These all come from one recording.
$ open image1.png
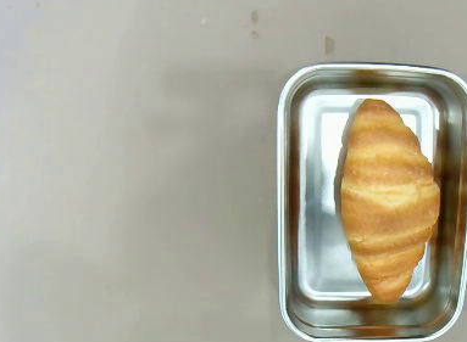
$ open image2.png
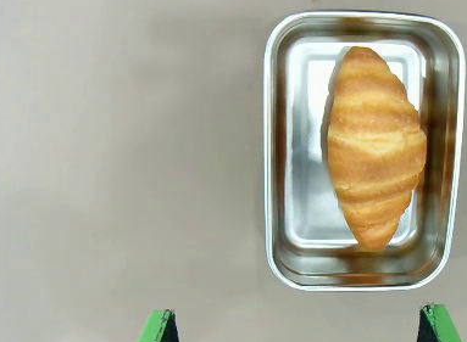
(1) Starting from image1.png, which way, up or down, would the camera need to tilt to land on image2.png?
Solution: down
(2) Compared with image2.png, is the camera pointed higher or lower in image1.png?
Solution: higher
